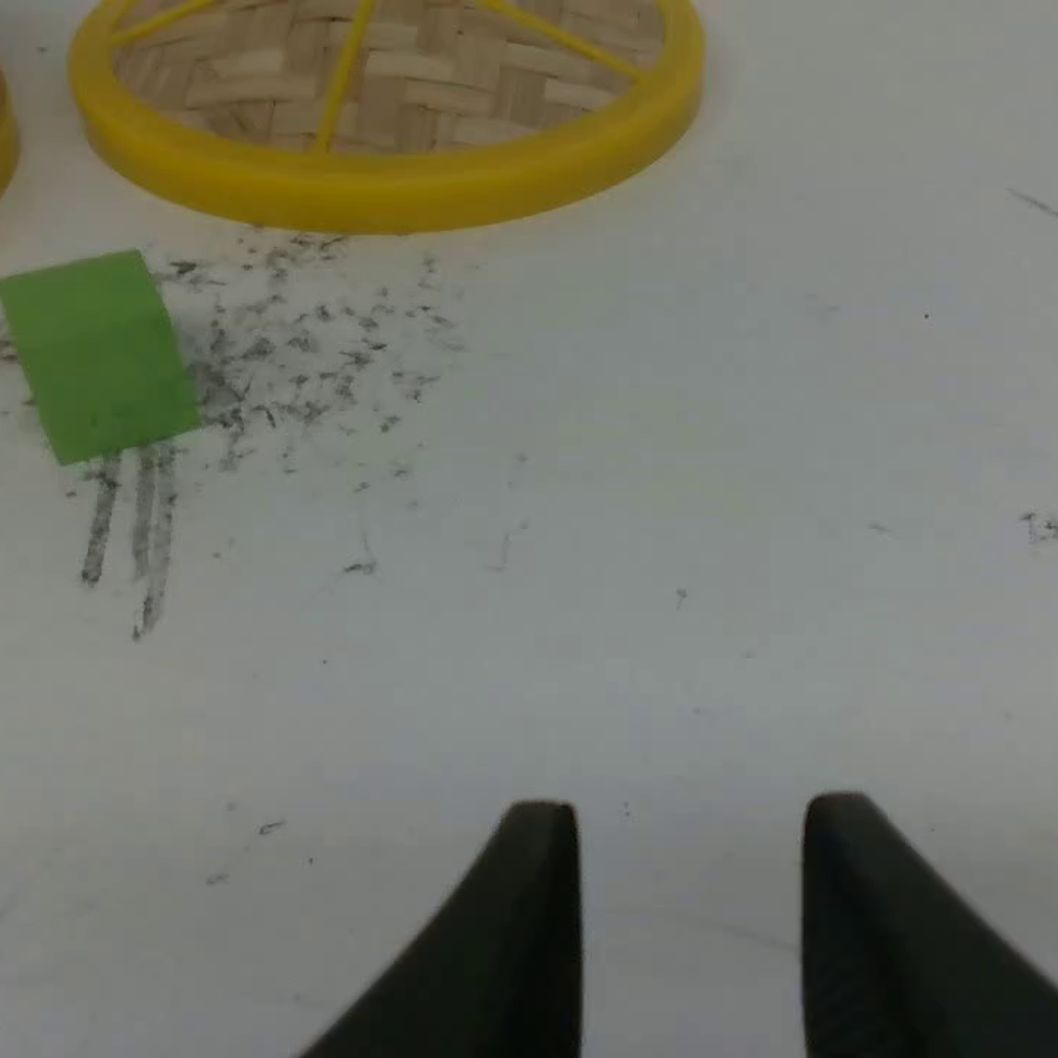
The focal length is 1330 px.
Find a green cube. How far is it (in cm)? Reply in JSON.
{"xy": [94, 354], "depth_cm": 31.1}
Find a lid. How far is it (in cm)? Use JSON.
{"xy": [385, 88], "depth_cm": 41.8}
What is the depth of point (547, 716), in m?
0.272
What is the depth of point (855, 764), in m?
0.264
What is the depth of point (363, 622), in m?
0.289
